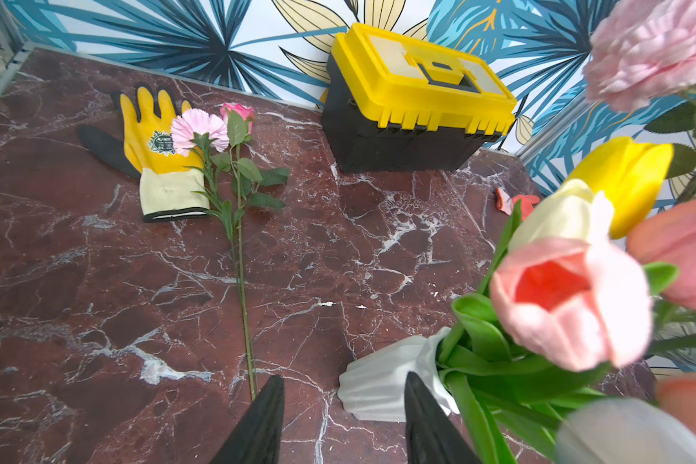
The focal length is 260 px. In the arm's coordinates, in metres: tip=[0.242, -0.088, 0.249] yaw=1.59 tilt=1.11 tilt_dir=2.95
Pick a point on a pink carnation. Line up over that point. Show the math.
Pink carnation: pixel (199, 131)
Where the gripper would land: (256, 410)
Offset right in the image: about -0.140 m
Offset up in the image: about 0.310 m
Image right, in the arm's axes = (cos(yaw), sin(yaw)) = (cos(1.59), sin(1.59)) = (-0.019, 1.000)
Image up, in the arm's axes = (-sin(yaw), cos(yaw)) = (-1.000, -0.019)
Move = offset right * image right + offset up * image up = -0.140 * (-0.019, 1.000) + 0.310 * (-1.000, -0.019) = (-0.307, -0.146) m
Target = tip + move = (0.242, -0.088) + (-0.307, -0.146) = (-0.065, -0.234) m
Length of the move = sqrt((-0.307)^2 + (-0.146)^2) = 0.340 m
Lined up to begin with (within 0.02 m)? 0.340 >= 0.02, so no
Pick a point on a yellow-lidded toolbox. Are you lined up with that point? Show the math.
Yellow-lidded toolbox: pixel (415, 89)
Where the gripper would land: (256, 410)
Offset right in the image: about 0.139 m
Offset up in the image: about 0.372 m
Image right, in the arm's axes = (cos(yaw), sin(yaw)) = (cos(1.59), sin(1.59)) = (-0.019, 1.000)
Image up, in the arm's axes = (-sin(yaw), cos(yaw)) = (-1.000, -0.019)
Move = offset right * image right + offset up * image up = 0.139 * (-0.019, 1.000) + 0.372 * (-1.000, -0.019) = (-0.375, 0.132) m
Target = tip + move = (0.242, -0.088) + (-0.375, 0.132) = (-0.133, 0.044) m
Length of the move = sqrt((-0.375)^2 + 0.132^2) = 0.398 m
Lined up (within 0.02 m)? 0.398 >= 0.02, so no
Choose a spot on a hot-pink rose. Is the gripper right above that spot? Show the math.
Hot-pink rose: pixel (240, 109)
Where the gripper would land: (256, 410)
Offset right in the image: about -0.098 m
Offset up in the image: about 0.375 m
Image right, in the arm's axes = (cos(yaw), sin(yaw)) = (cos(1.59), sin(1.59)) = (-0.019, 1.000)
Image up, in the arm's axes = (-sin(yaw), cos(yaw)) = (-1.000, -0.019)
Move = offset right * image right + offset up * image up = -0.098 * (-0.019, 1.000) + 0.375 * (-1.000, -0.019) = (-0.373, -0.105) m
Target = tip + move = (0.242, -0.088) + (-0.373, -0.105) = (-0.131, -0.193) m
Length of the move = sqrt((-0.373)^2 + (-0.105)^2) = 0.387 m
Lined up (within 0.02 m)? 0.387 >= 0.02, so no
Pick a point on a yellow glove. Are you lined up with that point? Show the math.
Yellow glove: pixel (150, 146)
Where the gripper would land: (256, 410)
Offset right in the image: about -0.199 m
Offset up in the image: about 0.294 m
Image right, in the arm's axes = (cos(yaw), sin(yaw)) = (cos(1.59), sin(1.59)) = (-0.019, 1.000)
Image up, in the arm's axes = (-sin(yaw), cos(yaw)) = (-1.000, -0.019)
Move = offset right * image right + offset up * image up = -0.199 * (-0.019, 1.000) + 0.294 * (-1.000, -0.019) = (-0.290, -0.205) m
Target = tip + move = (0.242, -0.088) + (-0.290, -0.205) = (-0.048, -0.293) m
Length of the move = sqrt((-0.290)^2 + (-0.205)^2) = 0.355 m
Lined up (within 0.02 m)? 0.355 >= 0.02, so no
